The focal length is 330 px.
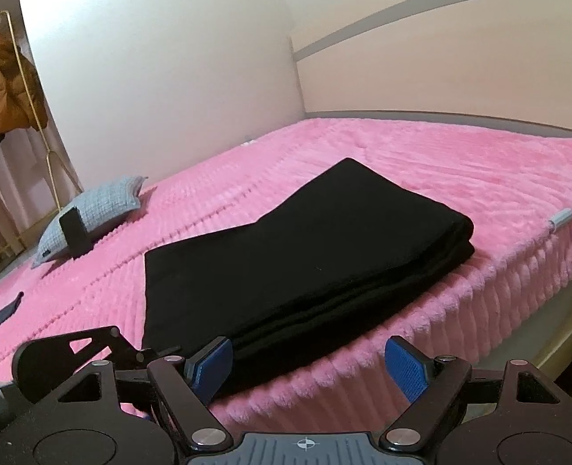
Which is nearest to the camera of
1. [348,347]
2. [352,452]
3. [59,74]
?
[352,452]

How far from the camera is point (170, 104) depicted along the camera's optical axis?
1.353m

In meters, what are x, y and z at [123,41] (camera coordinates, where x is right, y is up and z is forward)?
(-0.734, 0.874, 1.184)

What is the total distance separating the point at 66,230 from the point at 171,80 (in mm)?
845

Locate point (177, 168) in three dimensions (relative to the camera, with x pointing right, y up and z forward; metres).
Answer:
(-0.497, 0.297, 1.450)

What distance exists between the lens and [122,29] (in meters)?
1.160

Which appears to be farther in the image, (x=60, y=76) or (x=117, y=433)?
(x=60, y=76)

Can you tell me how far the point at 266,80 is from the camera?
1.456 m

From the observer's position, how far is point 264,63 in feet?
4.683

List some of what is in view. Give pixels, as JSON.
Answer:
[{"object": "black garment", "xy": [306, 260]}, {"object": "bed", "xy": [461, 163]}]

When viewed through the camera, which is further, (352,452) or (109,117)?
(109,117)

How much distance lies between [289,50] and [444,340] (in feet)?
5.071

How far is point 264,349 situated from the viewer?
8.78 inches

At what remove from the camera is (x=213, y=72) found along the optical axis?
1.373 metres

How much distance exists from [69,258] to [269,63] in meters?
1.197

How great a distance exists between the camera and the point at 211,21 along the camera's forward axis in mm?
1287

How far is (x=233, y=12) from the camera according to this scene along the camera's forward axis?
4.282 feet

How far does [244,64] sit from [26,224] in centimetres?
169.1
